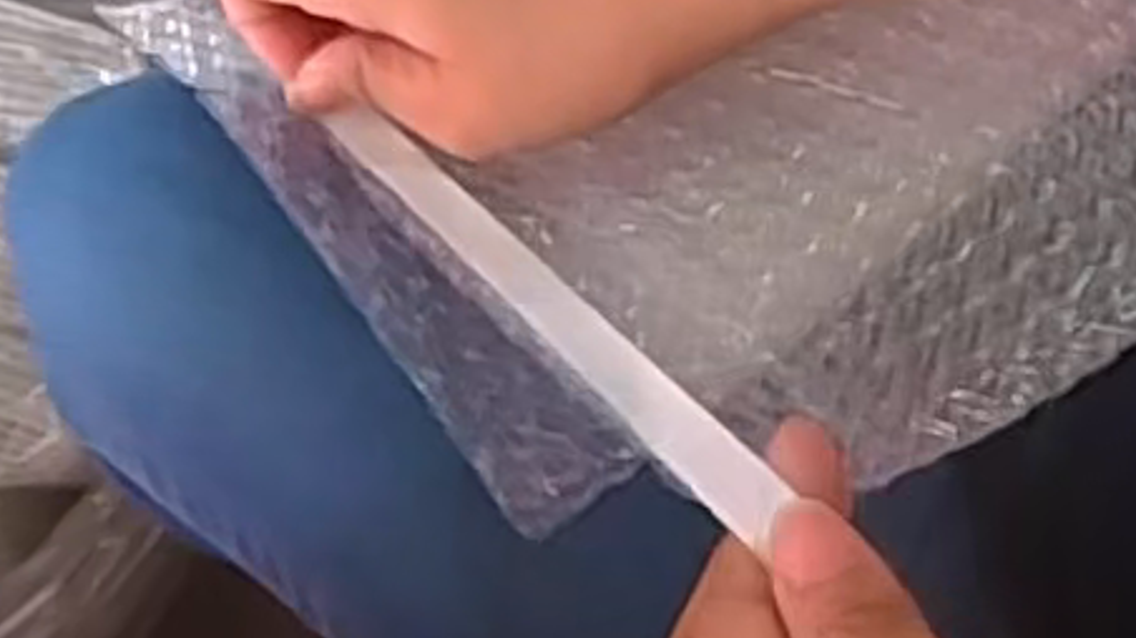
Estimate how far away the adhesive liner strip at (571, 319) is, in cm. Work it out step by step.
Edge pixels: (333, 112), (775, 530)
Physical size: about 12.7 cm
Size in pixels = sqrt((775 - 333)^2 + (530 - 112)^2) = 608 px
Focal length: about 1620 px
Depth = focal length * physical size / size in pixels = 1620 * 12.7 / 608 = 33.8 cm
